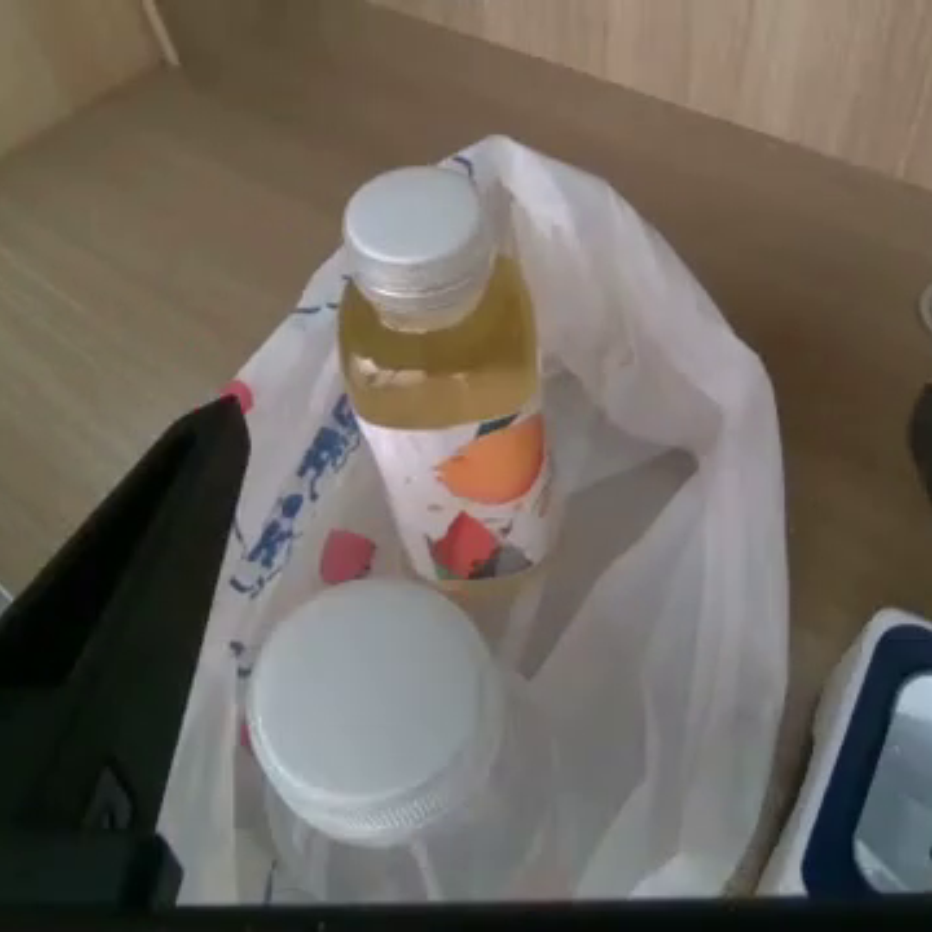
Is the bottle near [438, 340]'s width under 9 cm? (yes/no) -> Yes
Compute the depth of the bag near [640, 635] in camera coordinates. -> About 32.4 cm
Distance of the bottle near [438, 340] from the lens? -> About 24.8 cm
